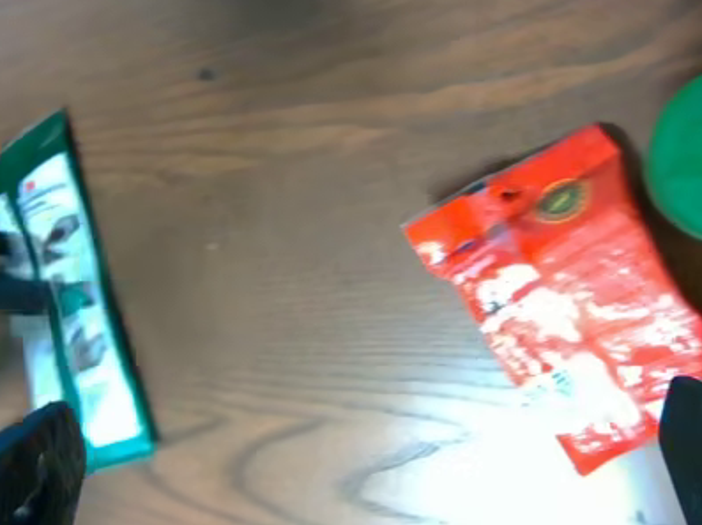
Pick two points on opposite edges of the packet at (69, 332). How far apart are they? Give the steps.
True span ≈ 29.9 cm
Opposite edges: (16, 140), (106, 466)
Span in the image = √((106 - 16)² + (466 - 140)²) = 338 px
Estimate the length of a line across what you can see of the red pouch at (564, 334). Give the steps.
True span ≈ 9.0 cm
Opposite edges: (510, 375), (660, 264)
Span in the image = √((660 - 510)² + (375 - 264)²) = 187 px
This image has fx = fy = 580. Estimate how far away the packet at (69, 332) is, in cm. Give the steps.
Distance = focal length × true span / span in the image = 580 × 29.9 / 338 = 51.3 cm
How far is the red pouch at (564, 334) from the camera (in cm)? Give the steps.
Distance = focal length × true span / span in the image = 580 × 9.0 / 187 = 27.9 cm
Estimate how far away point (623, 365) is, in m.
0.262
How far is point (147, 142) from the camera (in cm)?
45.1
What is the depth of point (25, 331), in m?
0.514
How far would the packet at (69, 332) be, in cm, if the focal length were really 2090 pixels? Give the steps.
Distance = focal length × true span / span in the image = 2090 × 29.9 / 338 = 184.9 cm
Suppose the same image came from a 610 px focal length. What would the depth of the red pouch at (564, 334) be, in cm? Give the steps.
Distance = focal length × true span / span in the image = 610 × 9.0 / 187 = 29.4 cm
